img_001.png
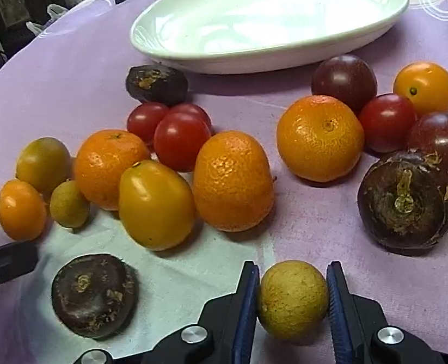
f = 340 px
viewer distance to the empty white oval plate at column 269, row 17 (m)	0.296
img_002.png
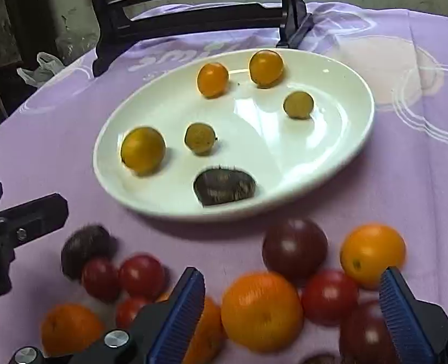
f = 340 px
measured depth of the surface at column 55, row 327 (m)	0.172
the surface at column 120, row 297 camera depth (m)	0.218
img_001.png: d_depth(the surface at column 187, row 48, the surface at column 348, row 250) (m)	0.150
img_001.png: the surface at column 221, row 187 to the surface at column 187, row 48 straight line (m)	0.196
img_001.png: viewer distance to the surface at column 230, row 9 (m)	0.333
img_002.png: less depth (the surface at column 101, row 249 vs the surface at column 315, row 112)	surface at column 101, row 249
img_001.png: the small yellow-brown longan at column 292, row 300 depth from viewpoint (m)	0.105
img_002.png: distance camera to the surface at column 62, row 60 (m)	1.427
